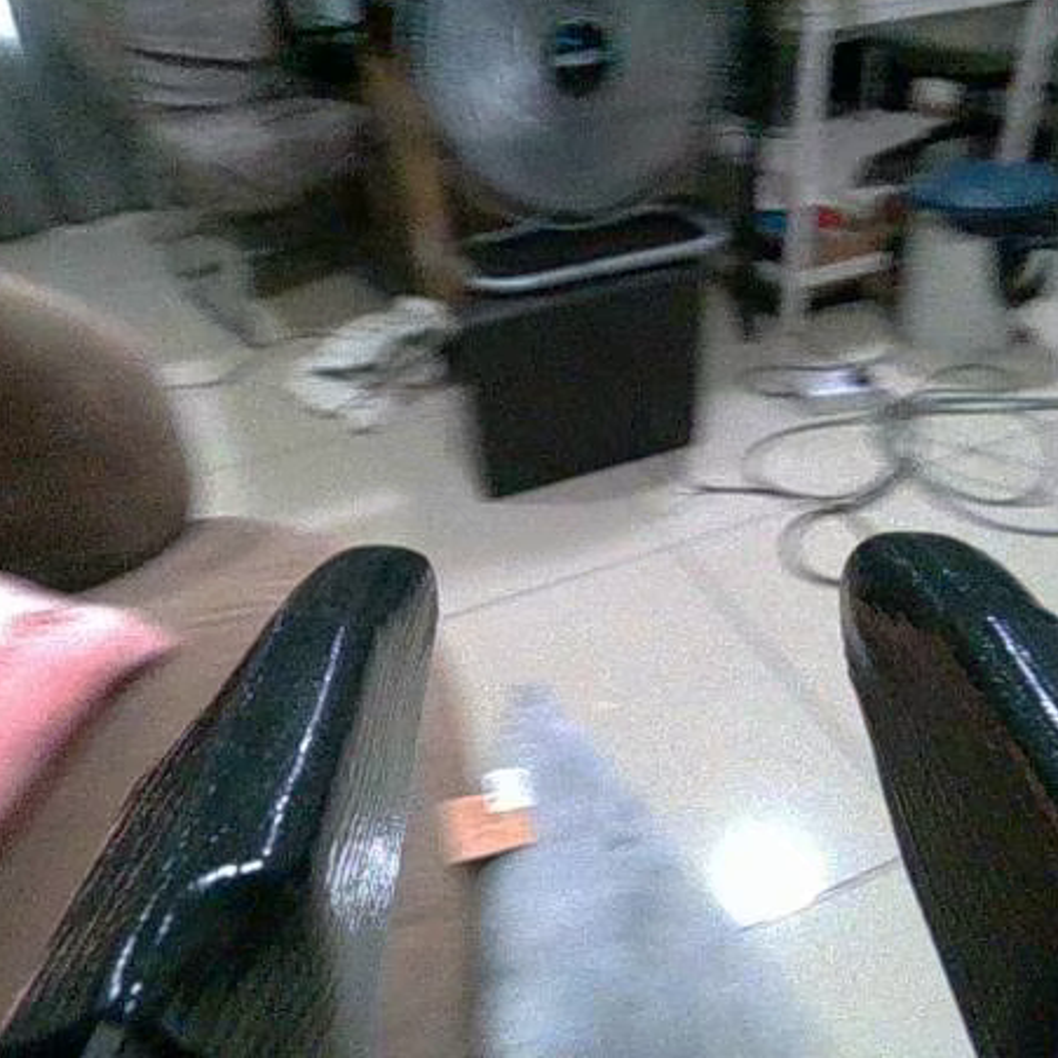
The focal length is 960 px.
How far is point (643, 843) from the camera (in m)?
0.649
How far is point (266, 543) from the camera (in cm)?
86.7
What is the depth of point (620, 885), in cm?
60.0
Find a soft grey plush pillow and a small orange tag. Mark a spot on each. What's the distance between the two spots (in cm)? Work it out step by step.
Soft grey plush pillow: at (611, 953), depth ≈ 56.6 cm
Small orange tag: at (475, 833), depth ≈ 61.2 cm
Gap across the image ≈ 10.1 cm
Depth gap = 61.2 − 56.6 = 4.6 cm
Straight-line distance = √(gap across the image² + depth gap²) = √(10.1² + 4.6²) = 11.1 cm
